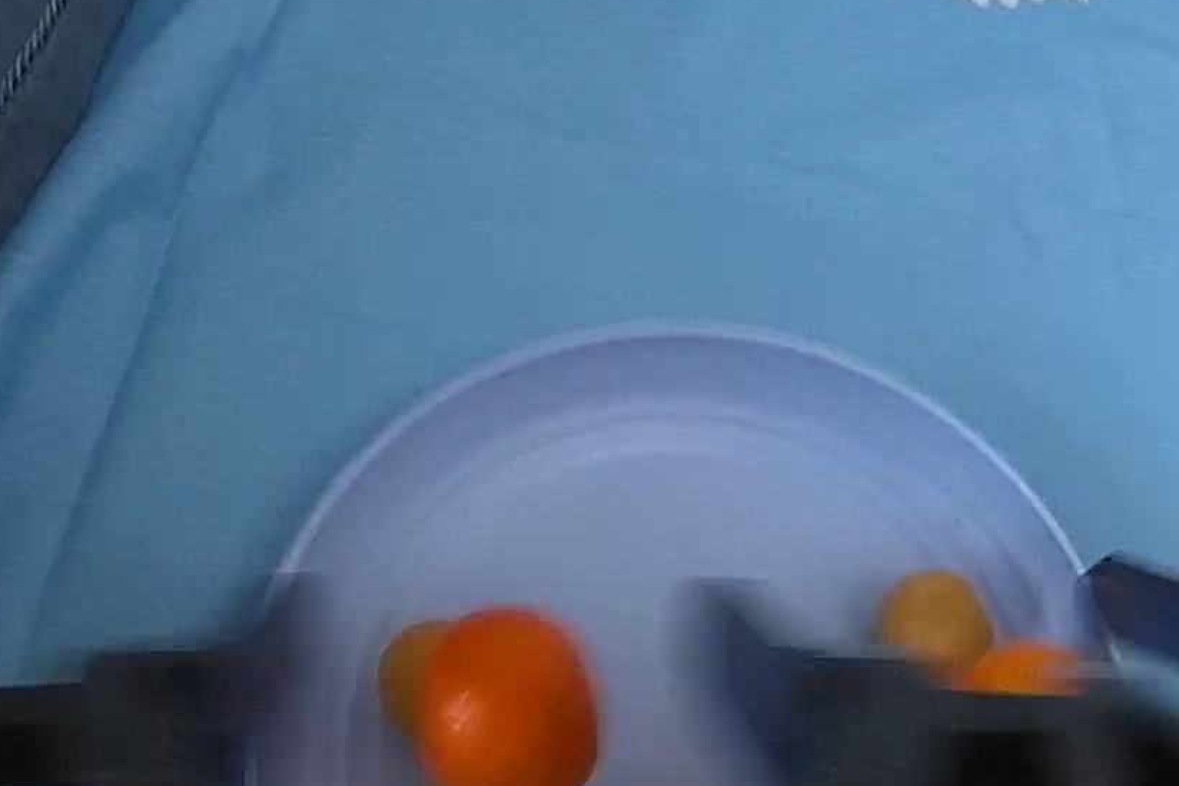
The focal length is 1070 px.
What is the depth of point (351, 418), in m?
0.26
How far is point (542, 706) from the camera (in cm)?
17.6
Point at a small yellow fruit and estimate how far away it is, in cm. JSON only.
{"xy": [933, 614], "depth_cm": 22.0}
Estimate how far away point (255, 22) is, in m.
0.33
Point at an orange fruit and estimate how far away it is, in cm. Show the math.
Position in the image: (504, 725)
Edge pixels: (415, 710), (595, 710)
Size in pixels = 595 − 415 = 180 px
Real size ≈ 3.2 cm
Depth = focal length × real size ÷ size in pixels = 1070 × 3.2 ÷ 180 = 19.0 cm
